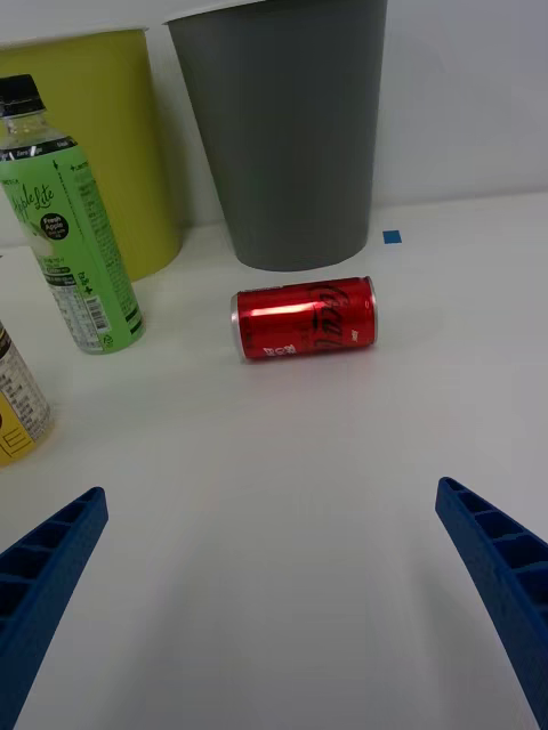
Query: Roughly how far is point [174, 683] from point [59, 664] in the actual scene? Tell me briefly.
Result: I get 0.054 meters.
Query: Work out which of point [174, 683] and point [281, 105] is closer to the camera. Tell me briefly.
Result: Point [174, 683] is closest.
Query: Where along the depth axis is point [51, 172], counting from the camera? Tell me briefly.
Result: About 0.305 meters.
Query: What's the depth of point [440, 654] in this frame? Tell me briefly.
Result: Looks like 0.178 meters.
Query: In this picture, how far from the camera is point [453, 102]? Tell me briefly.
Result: I'd estimate 0.514 meters.
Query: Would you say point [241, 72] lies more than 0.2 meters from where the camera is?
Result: Yes
